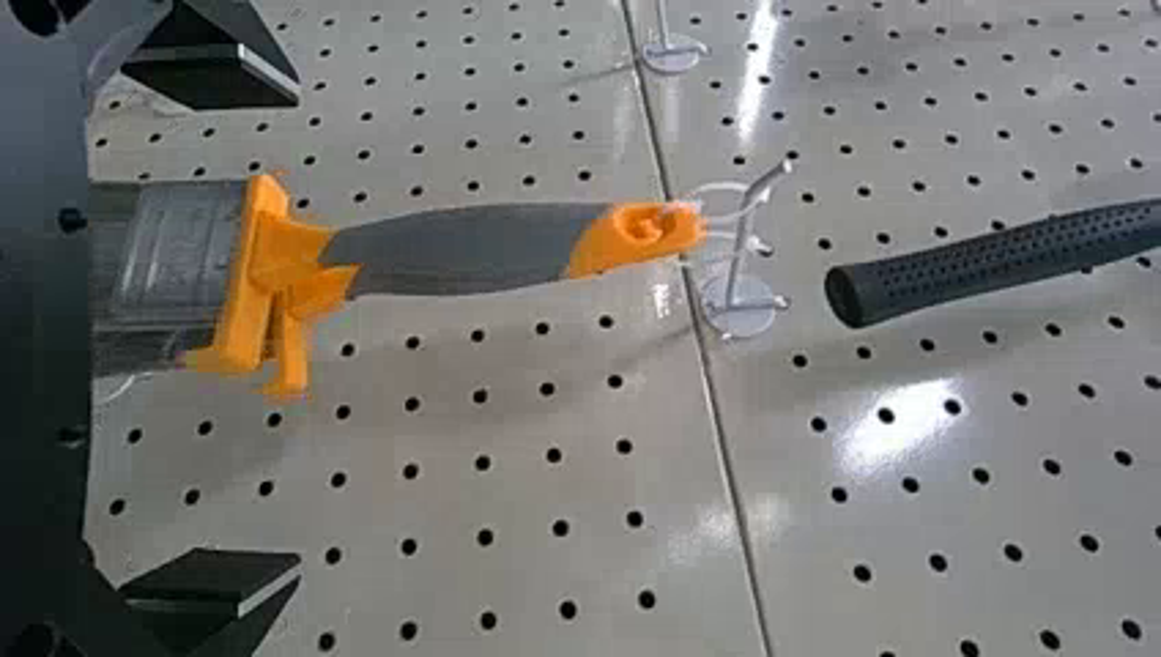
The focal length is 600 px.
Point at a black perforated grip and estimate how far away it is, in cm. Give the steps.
Position in the image: (877, 291)
Edges: (989, 234), (1002, 287)
Apparent size = √((1002 - 989)² + (287 - 234)²) = 55 px
Real size ≈ 2.0 cm
Depth = focal length · real size / apparent size = 600 · 2.0 / 55 = 21.8 cm
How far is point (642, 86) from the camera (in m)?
0.335
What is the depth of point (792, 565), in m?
0.221
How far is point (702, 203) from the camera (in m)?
0.298
